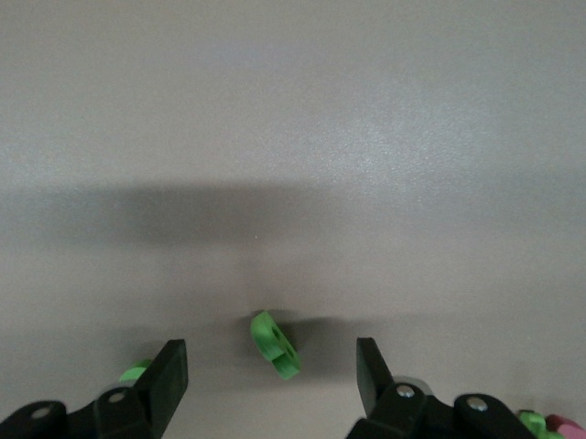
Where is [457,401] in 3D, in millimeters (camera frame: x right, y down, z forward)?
(47, 53, 102)

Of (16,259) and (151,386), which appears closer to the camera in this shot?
(151,386)

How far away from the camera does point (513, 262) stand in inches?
7.01

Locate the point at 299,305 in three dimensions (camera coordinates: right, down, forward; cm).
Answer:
(0.2, 4.3, 17.9)

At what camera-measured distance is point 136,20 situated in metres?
0.163

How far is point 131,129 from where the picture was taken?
169 mm

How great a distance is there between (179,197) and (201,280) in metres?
0.043

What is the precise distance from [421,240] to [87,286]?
0.555 feet

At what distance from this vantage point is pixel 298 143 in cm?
17.0

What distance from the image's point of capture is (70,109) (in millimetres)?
167

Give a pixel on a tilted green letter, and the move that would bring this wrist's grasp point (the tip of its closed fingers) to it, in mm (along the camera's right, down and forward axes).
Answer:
(276, 345), offset (2, -2, -1)

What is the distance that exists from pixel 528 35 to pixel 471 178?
0.072m

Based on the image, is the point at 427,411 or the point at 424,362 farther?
the point at 424,362

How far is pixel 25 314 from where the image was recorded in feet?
0.584

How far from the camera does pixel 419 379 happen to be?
184 millimetres

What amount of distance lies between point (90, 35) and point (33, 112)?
0.150 ft

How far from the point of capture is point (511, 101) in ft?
0.554

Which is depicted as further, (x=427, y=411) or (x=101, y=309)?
(x=101, y=309)
